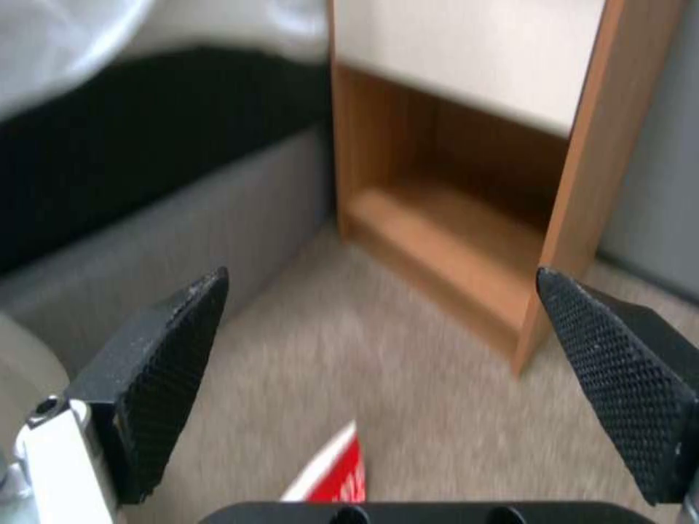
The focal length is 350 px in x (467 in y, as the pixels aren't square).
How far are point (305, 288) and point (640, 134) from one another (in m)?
0.601

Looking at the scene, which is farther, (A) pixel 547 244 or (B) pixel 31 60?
(A) pixel 547 244

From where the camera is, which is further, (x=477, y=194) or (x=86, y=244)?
(x=477, y=194)

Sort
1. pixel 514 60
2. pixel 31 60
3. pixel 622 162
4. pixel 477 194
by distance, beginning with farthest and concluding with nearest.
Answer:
pixel 477 194 → pixel 622 162 → pixel 514 60 → pixel 31 60

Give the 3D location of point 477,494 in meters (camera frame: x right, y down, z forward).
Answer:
(0.154, 0.208, 0.423)

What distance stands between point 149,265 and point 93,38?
229 mm

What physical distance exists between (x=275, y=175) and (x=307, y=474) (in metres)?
0.381

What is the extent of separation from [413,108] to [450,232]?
0.765ft

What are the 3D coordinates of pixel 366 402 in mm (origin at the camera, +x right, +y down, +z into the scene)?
(25, 147, 503)

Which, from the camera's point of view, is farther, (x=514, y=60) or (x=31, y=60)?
(x=514, y=60)

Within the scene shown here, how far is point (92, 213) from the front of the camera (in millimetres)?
426

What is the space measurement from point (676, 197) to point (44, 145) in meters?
0.881

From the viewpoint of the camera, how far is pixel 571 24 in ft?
1.070

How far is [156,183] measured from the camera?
474 millimetres

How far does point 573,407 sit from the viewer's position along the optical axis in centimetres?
49.3

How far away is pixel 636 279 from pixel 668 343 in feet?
2.396

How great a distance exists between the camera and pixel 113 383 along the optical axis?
7.2 centimetres

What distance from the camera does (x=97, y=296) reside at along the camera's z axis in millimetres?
446

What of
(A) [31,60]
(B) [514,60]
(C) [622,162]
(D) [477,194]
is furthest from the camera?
(D) [477,194]

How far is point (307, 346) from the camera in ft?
1.876

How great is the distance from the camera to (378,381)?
52.6cm

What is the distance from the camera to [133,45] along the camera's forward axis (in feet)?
1.277

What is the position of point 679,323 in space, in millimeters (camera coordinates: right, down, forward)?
(547, 73, 579)
